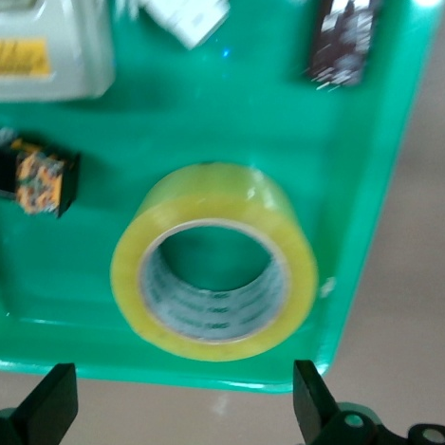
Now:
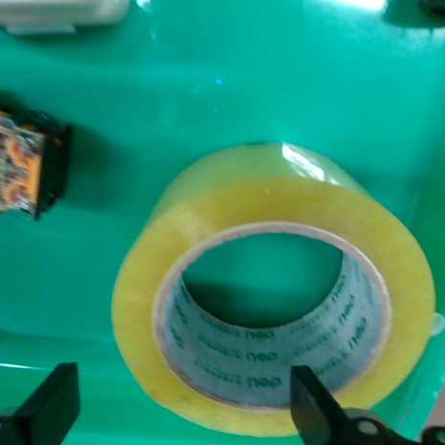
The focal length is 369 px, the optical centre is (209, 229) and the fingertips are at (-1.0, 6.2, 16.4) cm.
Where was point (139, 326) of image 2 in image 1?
[127, 287]
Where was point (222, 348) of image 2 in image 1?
[190, 305]
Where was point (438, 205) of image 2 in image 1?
[332, 204]
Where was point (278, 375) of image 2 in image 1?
[227, 321]
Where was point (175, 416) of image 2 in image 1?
[155, 348]
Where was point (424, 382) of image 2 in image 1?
[329, 326]
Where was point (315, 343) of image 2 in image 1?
[253, 300]
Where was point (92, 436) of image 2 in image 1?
[101, 369]
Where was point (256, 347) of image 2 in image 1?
[215, 304]
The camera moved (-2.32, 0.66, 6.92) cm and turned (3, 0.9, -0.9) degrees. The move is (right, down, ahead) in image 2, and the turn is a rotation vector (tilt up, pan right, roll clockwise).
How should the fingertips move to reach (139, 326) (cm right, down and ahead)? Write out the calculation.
Same point in image 1: (127, 287)
Lens distortion: small
Corrected for the turn = (127, 287) rotated by (-3, -0.9, 0.9) degrees = (119, 306)
Parallax in x = 119 - 139 = -20 px
Pixels from centre = 119 - 209 = -90 px
Depth = (focal length · move right - pixels from centre · move ahead) / parallax = (369 · (-2.32) - (-90) · 6.92) / (-20) = (-856.08 - (-622.8)) / (-20) = -233.28 / (-20) = 11.7 cm
Right of the camera = (x - centre x) · depth / focal length = (139 - 209) · 11.7 / 369 = -2.2 cm
Down from the camera = (y - centre y) · depth / focal length = (326 - 229) · 11.7 / 369 = 3.1 cm
From the fingertips = (right, down, depth) - fingertips = (-2.2, 3.1, 11.7) - (-1.0, 6.2, 16.4) = (-1.2, -3.1, -4.7) cm
Between the fingers? no
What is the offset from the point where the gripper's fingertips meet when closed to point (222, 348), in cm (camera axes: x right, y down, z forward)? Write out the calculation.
Same point in image 1: (190, 305)
Lens distortion: small
Corrected for the turn = (190, 305) rotated by (-3, -0.9, 0.9) degrees = (183, 325)
Parallax in x = 183 - 222 = -39 px
Pixels from centre = 183 - 209 = -26 px
Depth = (focal length · move right - pixels from centre · move ahead) / parallax = (369 · (-2.32) - (-26) · 6.92) / (-39) = (-856.08 - (-179.92)) / (-39) = -676.16 / (-39) = 17.3 cm
Right of the camera = (x - centre x) · depth / focal length = (222 - 209) · 17.3 / 369 = 0.6 cm
Down from the camera = (y - centre y) · depth / focal length = (348 - 229) · 17.3 / 369 = 5.6 cm
From the fingertips = (right, down, depth) - fingertips = (0.6, 5.6, 17.3) - (-1.0, 6.2, 16.4) = (1.6, -0.6, 0.9) cm
Between the fingers? maybe
